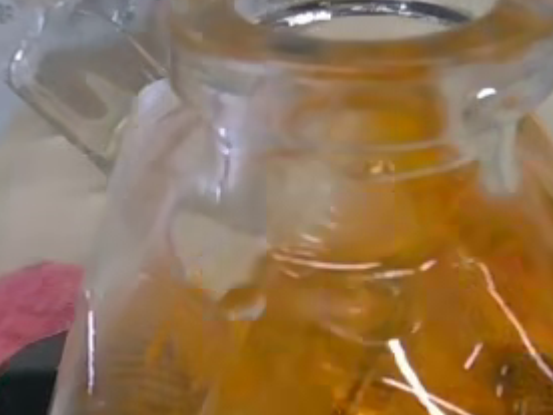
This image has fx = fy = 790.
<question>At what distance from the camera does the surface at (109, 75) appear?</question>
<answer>Around 35.1 cm</answer>
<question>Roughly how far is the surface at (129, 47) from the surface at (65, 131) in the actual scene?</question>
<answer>Around 7.2 cm</answer>
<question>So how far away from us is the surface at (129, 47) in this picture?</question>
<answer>Around 33.9 cm</answer>
